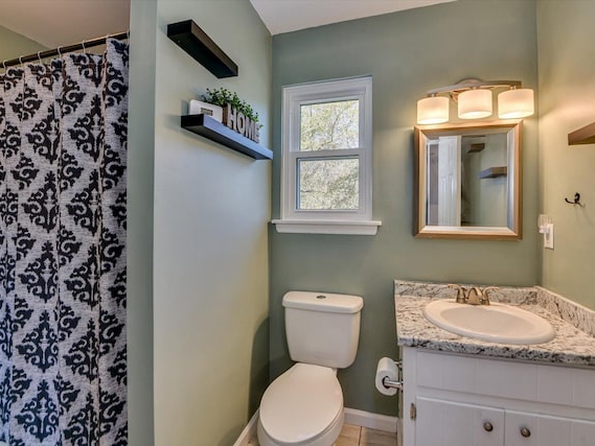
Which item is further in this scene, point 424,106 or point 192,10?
point 424,106

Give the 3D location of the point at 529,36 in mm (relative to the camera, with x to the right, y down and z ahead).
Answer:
(1262, -1017, 1504)

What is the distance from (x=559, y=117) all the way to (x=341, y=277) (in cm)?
135

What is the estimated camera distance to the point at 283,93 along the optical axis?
190 centimetres

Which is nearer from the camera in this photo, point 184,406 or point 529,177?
point 184,406

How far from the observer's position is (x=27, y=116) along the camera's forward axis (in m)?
1.19

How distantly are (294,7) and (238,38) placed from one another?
0.45m

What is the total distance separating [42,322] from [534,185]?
245cm

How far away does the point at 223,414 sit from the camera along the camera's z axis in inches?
53.8

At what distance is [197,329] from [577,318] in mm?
1583

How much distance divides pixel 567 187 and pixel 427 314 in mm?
853

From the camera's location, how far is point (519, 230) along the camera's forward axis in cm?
149

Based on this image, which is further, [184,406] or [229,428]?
[229,428]

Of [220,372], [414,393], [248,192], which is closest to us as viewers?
[414,393]

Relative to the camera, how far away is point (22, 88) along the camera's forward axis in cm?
120

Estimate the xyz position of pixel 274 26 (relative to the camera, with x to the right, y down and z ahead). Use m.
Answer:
(-0.15, -1.30, 1.83)

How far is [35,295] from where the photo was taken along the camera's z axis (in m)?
1.17

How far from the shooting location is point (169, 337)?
103cm

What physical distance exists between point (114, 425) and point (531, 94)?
7.83 ft

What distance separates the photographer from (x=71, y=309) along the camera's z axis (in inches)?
43.4

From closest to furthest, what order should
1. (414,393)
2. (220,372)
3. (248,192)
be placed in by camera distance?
(414,393) < (220,372) < (248,192)

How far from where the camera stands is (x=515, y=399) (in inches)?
38.4

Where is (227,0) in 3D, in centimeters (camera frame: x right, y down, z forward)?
(-35, -111, 139)
